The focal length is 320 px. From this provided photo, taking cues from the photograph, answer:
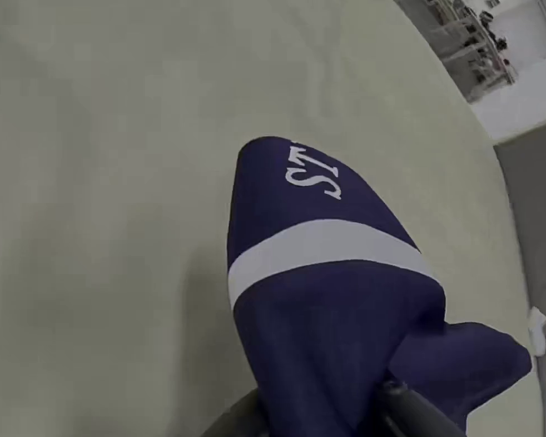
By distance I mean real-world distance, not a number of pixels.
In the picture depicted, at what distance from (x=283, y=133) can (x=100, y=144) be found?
13.2 cm

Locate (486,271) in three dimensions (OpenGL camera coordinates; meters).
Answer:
(0.370, -0.090, -0.460)

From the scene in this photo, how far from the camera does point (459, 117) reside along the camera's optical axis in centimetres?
70.4

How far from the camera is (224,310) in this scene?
16.4 cm

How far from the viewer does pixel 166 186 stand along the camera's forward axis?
0.542ft

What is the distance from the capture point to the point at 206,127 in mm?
192

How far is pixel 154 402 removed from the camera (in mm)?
126

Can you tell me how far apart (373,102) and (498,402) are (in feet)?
1.602

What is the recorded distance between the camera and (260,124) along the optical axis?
223 millimetres

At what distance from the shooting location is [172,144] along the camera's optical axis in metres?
0.174

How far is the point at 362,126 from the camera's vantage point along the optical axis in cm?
31.7

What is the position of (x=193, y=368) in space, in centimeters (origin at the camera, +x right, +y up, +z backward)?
(-4.2, -7.2, -14.3)

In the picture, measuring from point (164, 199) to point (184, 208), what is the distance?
0.039ft

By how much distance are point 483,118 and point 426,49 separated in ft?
2.597

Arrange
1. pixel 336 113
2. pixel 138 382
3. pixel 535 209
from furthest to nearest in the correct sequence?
pixel 535 209, pixel 336 113, pixel 138 382

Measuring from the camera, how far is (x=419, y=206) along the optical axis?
0.347 m

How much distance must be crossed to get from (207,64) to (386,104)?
26.6 centimetres

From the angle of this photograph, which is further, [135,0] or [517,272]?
[517,272]

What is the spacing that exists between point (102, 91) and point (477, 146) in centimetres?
90.8

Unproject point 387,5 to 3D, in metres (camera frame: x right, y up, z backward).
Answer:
(0.252, 0.536, -0.637)

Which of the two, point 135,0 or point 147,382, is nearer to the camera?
point 147,382

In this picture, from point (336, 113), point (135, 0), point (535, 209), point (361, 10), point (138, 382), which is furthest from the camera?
point (535, 209)

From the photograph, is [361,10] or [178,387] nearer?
[178,387]
